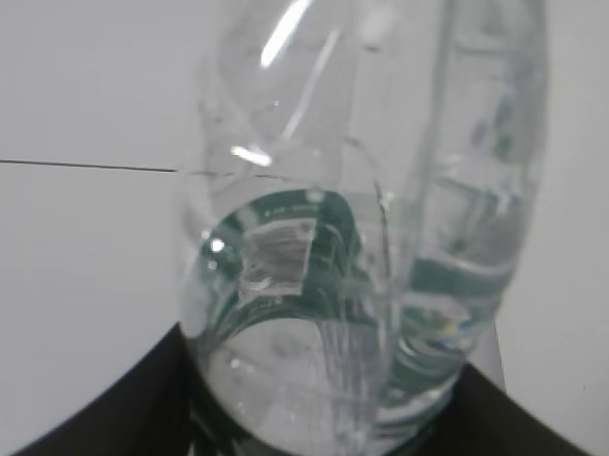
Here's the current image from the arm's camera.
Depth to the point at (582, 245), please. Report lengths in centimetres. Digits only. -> 30.9
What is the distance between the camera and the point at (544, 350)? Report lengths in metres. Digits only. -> 0.342
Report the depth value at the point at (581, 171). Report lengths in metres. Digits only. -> 0.314
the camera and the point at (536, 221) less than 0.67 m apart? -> yes
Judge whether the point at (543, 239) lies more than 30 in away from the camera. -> no
